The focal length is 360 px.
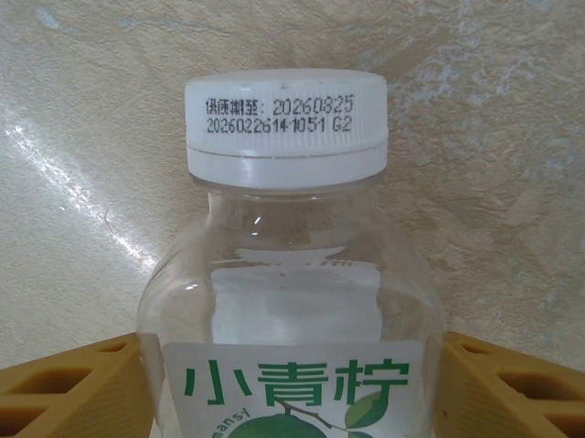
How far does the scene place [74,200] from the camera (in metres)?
0.104

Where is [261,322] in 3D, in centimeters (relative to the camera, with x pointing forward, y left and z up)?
(6.7, 0.5, -2.0)

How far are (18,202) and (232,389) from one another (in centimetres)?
8.5

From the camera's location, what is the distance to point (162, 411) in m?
0.079

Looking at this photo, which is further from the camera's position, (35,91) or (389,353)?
(35,91)

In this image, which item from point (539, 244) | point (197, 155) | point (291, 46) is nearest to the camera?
point (197, 155)

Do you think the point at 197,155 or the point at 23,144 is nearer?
the point at 197,155

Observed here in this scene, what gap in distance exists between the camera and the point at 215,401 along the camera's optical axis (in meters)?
0.072

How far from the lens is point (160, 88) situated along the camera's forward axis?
0.303 ft

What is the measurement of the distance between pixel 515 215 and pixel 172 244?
10.3 centimetres

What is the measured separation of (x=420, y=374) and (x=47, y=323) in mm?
119

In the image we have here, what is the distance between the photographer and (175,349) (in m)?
0.070

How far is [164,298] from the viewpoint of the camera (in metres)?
0.072

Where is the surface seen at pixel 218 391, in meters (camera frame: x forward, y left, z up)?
(0.071, 0.014, -0.034)

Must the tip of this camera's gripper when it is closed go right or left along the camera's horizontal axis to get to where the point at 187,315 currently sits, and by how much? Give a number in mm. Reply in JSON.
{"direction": "left", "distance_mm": 21}

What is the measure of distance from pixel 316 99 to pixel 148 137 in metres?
0.060

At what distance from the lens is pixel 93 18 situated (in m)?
0.087

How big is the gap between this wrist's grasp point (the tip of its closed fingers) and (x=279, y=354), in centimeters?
2.8

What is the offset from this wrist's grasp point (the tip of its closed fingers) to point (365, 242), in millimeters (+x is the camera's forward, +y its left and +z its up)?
(6, -20, 27)

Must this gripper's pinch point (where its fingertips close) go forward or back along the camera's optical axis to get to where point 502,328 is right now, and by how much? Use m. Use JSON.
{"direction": "forward", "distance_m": 0.027}

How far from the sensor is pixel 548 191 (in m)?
0.103

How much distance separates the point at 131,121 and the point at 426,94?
78mm

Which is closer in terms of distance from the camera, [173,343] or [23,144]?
[173,343]

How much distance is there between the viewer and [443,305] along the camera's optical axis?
0.117 m

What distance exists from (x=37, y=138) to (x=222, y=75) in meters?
0.062

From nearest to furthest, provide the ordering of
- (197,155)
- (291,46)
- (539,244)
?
(197,155)
(291,46)
(539,244)

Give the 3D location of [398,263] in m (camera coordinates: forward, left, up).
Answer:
(0.101, -0.031, -0.013)
